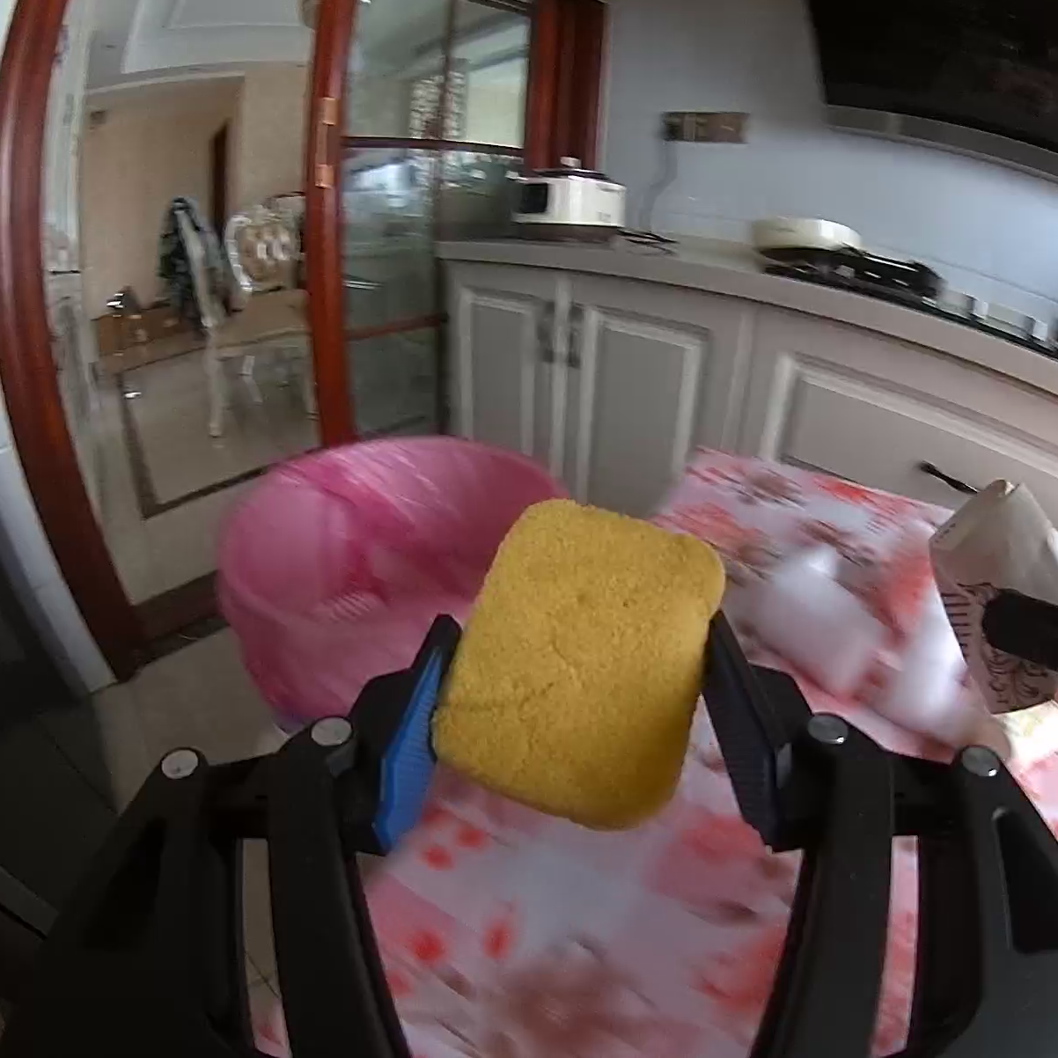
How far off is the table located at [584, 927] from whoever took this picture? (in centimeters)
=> 18.2 centimeters
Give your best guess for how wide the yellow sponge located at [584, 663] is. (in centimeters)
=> 4.8 centimeters
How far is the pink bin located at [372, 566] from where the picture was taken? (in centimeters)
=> 45.6 centimeters
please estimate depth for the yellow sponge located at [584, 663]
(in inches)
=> 4.0 inches
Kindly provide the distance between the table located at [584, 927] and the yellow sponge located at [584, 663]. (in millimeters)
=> 177 millimeters
